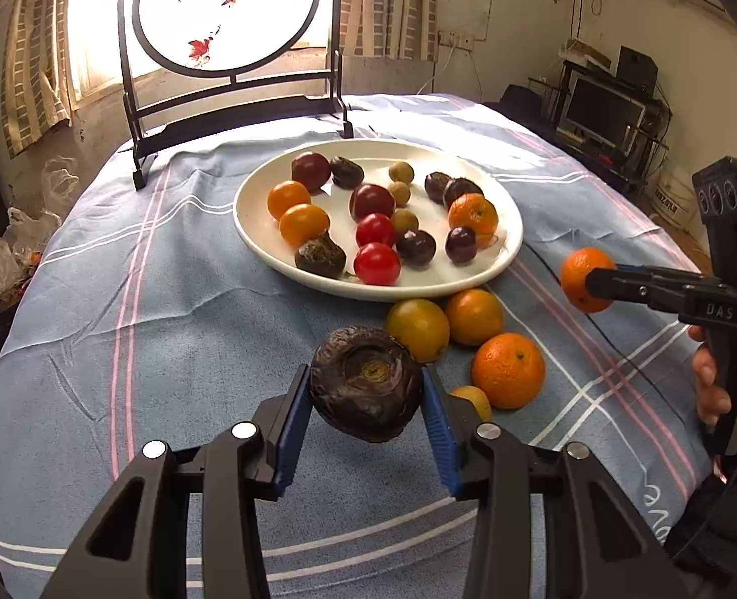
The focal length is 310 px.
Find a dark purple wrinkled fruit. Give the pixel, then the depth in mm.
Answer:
(367, 393), 103 mm

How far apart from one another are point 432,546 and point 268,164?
1.130ft

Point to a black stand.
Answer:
[228,18]

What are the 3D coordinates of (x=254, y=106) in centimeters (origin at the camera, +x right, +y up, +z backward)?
(-18.9, 32.0, -41.2)

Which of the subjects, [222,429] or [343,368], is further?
[222,429]

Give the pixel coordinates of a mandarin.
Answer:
[509,370]

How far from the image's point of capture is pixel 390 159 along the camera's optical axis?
1.139 ft

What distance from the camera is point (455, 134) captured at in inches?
19.80

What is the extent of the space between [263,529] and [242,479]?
9.3 cm

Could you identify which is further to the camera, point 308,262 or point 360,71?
point 360,71

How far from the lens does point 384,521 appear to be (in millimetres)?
122

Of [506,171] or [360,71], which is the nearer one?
[506,171]

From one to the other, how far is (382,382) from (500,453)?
5.0 centimetres

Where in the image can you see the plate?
[434,282]

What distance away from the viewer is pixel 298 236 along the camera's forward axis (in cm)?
22.0

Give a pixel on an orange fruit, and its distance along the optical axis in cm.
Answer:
(473, 315), 17.5 cm

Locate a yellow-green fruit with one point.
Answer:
[416, 330]

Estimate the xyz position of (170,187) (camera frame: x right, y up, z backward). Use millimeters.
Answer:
(-257, 146, -322)

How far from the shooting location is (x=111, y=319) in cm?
18.4

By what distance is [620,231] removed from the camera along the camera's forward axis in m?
0.33

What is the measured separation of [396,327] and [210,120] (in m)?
0.46

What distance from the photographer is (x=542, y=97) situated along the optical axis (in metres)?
1.14

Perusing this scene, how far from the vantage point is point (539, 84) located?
1.11m
